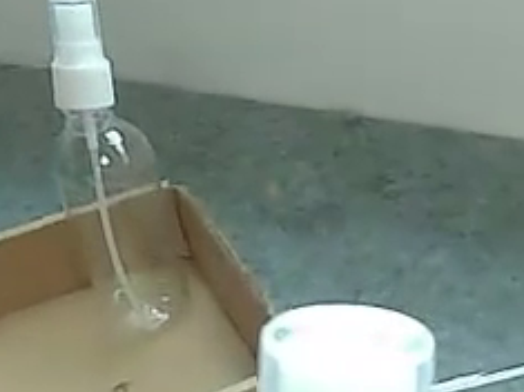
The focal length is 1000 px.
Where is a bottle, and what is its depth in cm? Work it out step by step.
Location: (128, 226)
Edges: (51, 30), (164, 325)
Size in pixels = √((164 − 51)² + (325 − 30)²) = 316 px
Actual size ≈ 13.5 cm
Depth = focal length × actual size ÷ size in pixels = 1000 × 13.5 ÷ 316 = 42.7 cm
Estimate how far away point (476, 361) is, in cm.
42.9
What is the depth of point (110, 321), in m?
0.453
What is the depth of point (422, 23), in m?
0.534
